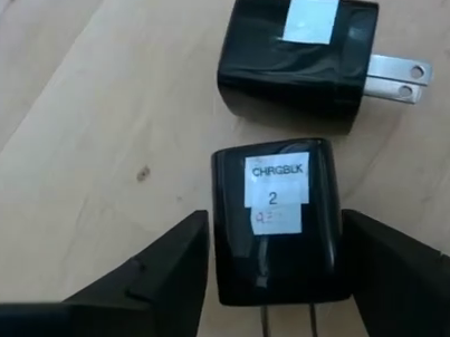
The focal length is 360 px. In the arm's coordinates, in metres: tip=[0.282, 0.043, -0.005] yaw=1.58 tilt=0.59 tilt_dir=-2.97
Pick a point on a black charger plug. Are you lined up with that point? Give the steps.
Black charger plug: pixel (298, 65)
Spot straight below the gripper: (272, 221)
Gap right in the image ≈ 0.008 m
Gap up in the image ≈ 0.038 m
Image right, in the arm's axes = (cos(yaw), sin(yaw)) = (cos(1.58), sin(1.58)) = (-0.009, 1.000)
Image up, in the arm's axes = (-sin(yaw), cos(yaw)) = (-1.000, -0.009)
Move = gap right * image right + gap up * image up = 0.008 * (-0.009, 1.000) + 0.038 * (-1.000, -0.009) = (-0.038, 0.008) m
New position = tip + move = (0.282, 0.043) + (-0.038, 0.008) = (0.244, 0.051) m
Length of the move = sqrt((-0.038)^2 + 0.008^2) = 0.039 m
Lined up (within 0.02 m)? 0.039 >= 0.02, so no
